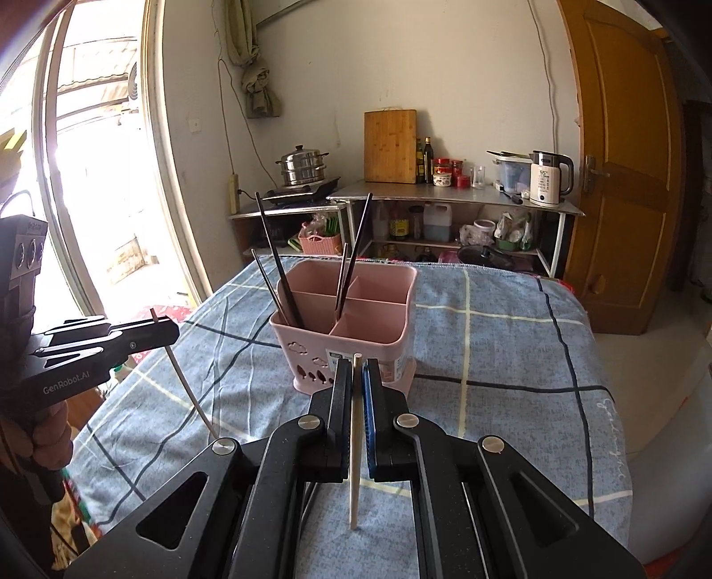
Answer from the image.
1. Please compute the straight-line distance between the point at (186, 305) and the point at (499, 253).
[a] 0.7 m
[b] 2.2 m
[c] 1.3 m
[b] 2.2 m
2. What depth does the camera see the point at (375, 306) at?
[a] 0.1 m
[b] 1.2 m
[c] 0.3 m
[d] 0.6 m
[c] 0.3 m
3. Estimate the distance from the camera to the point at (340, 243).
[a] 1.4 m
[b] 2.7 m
[a] 1.4 m
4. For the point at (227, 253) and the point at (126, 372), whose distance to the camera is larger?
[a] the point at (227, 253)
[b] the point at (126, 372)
[a] the point at (227, 253)
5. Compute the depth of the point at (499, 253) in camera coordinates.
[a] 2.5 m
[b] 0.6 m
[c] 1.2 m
[c] 1.2 m
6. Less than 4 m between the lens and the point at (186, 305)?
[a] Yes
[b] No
[a] Yes
